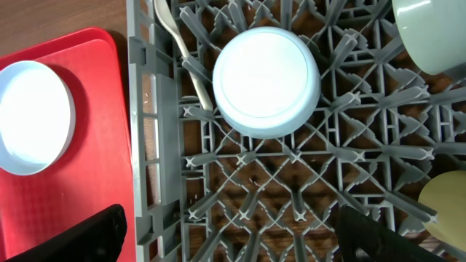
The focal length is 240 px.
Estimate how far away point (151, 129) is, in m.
0.274
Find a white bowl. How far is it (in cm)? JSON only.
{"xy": [38, 113], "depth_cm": 39.0}
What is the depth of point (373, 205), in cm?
26.4
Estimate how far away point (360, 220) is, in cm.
7.9
